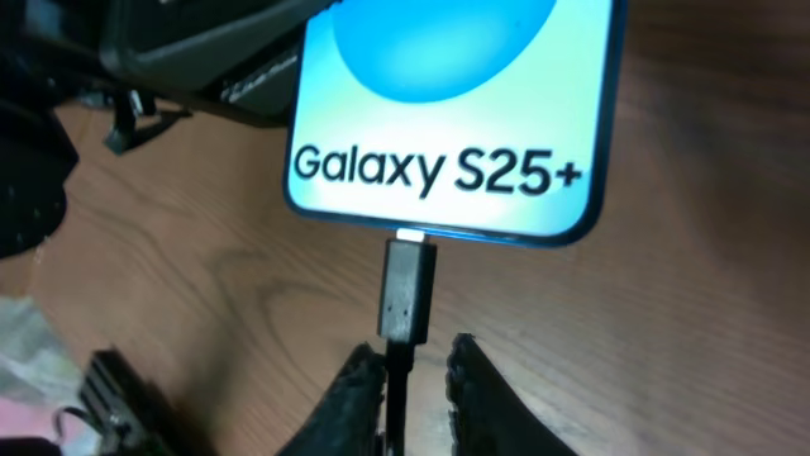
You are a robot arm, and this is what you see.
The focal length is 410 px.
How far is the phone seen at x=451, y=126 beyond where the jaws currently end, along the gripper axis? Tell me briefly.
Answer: That'd be 1.1 cm.
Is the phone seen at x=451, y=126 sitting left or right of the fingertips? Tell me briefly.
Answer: From what I can see, right.
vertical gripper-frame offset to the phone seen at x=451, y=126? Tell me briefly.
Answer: Approximately 5.5 cm up.
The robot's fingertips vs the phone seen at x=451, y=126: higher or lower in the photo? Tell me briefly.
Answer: In the photo, the robot's fingertips appear lower than the phone seen at x=451, y=126.
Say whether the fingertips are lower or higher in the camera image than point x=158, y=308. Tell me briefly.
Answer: In the camera image, the fingertips appear lower than point x=158, y=308.
